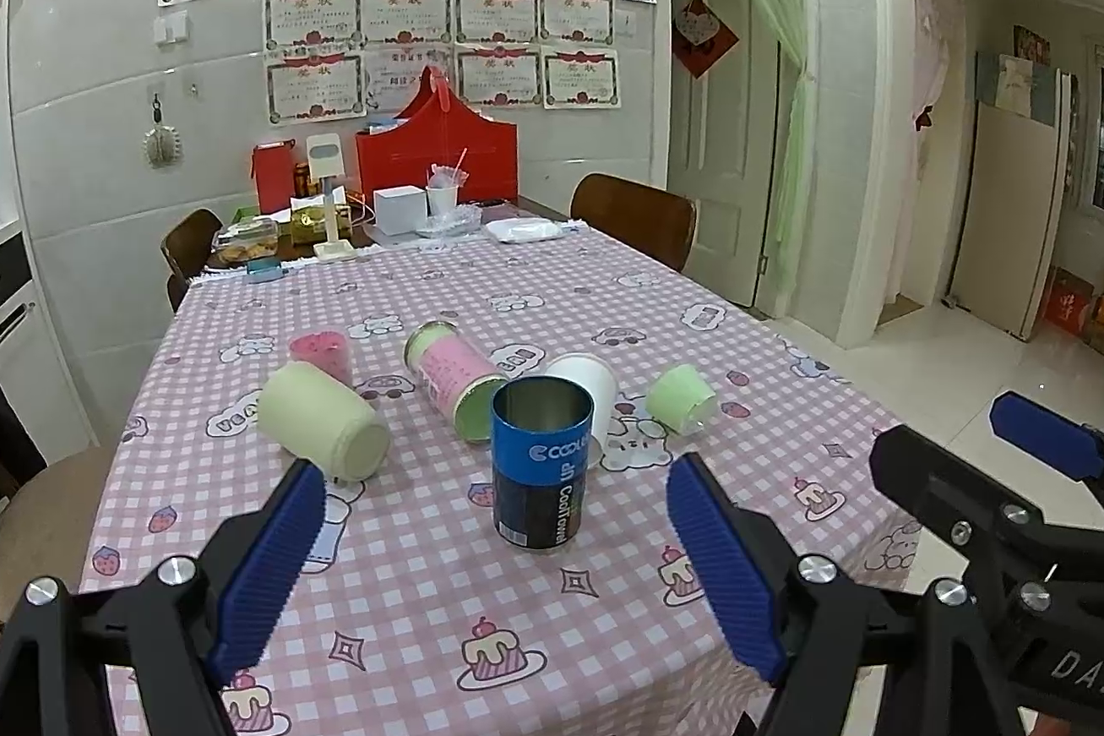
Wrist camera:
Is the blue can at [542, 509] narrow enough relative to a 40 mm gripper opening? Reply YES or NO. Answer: NO.
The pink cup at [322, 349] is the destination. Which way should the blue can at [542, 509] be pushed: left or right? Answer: left
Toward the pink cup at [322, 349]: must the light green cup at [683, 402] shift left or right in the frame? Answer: left
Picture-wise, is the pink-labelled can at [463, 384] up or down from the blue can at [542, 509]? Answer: up
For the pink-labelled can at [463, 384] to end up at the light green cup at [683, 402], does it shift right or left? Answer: right
